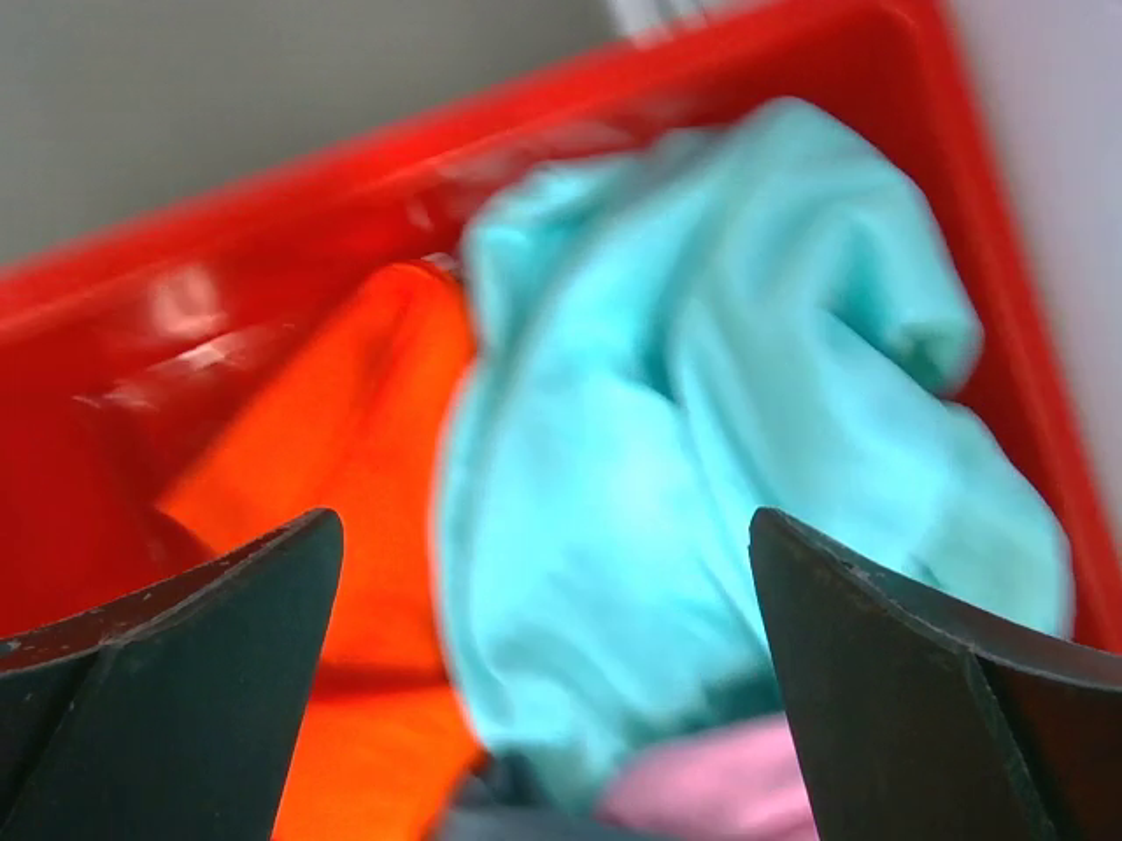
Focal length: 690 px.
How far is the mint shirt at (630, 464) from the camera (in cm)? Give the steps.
Actual size ≈ 16.6 cm
Edges: (436, 534), (980, 339)
Apparent size = √((980 − 436)² + (534 − 339)²) = 578 px
Depth = focal length × actual size / apparent size = 690 × 16.6 / 578 = 19.8 cm
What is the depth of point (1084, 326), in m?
0.189
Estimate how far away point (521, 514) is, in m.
0.203
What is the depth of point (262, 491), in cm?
20.3
